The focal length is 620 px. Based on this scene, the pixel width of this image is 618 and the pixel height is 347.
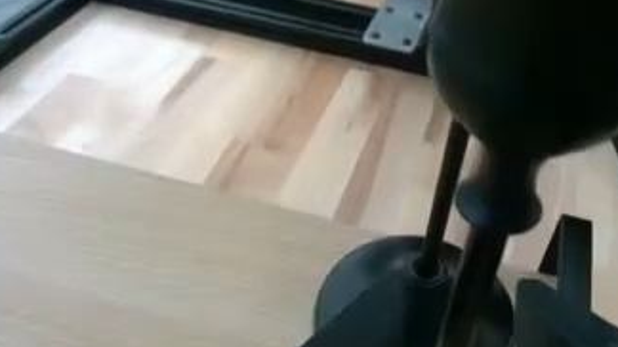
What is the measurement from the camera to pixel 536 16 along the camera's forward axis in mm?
70

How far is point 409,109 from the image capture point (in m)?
0.542

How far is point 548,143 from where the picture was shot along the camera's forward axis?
0.260 ft

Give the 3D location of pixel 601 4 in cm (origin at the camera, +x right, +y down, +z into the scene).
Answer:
(3.4, -2.0, 6.8)

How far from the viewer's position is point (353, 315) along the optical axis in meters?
0.086

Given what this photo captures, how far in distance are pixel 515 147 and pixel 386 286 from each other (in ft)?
0.104

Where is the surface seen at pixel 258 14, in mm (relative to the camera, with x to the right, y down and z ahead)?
(-47, -156, 629)

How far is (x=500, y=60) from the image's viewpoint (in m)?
0.076

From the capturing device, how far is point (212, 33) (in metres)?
0.624

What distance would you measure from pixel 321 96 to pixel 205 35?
144 mm

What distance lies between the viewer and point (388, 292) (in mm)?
96

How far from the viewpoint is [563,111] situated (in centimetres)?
7.6

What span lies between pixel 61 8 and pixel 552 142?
24.32 inches

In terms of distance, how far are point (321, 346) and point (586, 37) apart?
5.0 centimetres

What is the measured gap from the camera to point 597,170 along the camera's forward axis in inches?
19.52

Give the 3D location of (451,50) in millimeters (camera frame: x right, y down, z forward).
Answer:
(19, -16, 82)

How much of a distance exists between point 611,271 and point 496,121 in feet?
1.292

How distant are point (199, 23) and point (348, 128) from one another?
20.9cm
